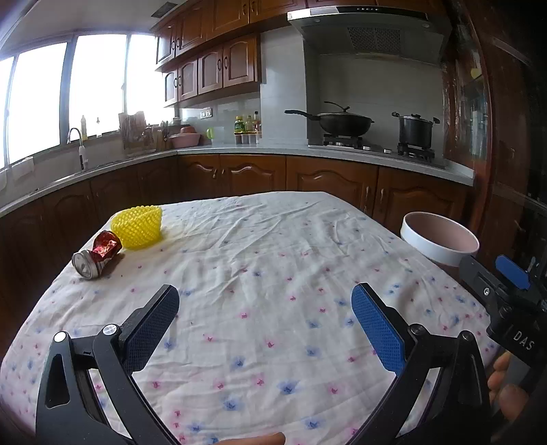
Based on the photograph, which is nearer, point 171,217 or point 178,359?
point 178,359

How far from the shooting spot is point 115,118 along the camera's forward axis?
1394 millimetres

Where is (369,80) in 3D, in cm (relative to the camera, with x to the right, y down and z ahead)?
(70.2, -95.3, 102.3)

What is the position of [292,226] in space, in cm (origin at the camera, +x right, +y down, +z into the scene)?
(5.7, 0.1, 42.1)

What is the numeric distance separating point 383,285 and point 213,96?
1.881 metres

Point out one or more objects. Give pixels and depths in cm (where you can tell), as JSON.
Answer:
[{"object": "pot", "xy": [415, 130], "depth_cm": 79.0}, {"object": "crushed red can", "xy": [96, 254], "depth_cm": 25.0}, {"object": "wok", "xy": [342, 123], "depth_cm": 98.4}, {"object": "yellow foam fruit net", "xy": [138, 227]}, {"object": "sink tap", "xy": [82, 154]}, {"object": "white floral cloth", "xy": [260, 260], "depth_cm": 31.2}]

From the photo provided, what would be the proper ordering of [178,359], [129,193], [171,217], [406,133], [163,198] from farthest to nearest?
[163,198], [129,193], [406,133], [171,217], [178,359]

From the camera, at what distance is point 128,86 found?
1.426m

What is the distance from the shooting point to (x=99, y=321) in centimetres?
18.1

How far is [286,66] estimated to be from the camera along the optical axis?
106.9 centimetres

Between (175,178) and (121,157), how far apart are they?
22.09 inches

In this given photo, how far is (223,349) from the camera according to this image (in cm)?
17.3

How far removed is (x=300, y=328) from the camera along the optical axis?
196 millimetres

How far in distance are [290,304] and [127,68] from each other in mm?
2402

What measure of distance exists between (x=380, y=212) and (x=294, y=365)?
0.879 m

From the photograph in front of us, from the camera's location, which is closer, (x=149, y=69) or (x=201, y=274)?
(x=201, y=274)

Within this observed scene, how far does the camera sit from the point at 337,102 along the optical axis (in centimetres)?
121.0

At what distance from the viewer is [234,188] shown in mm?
1251
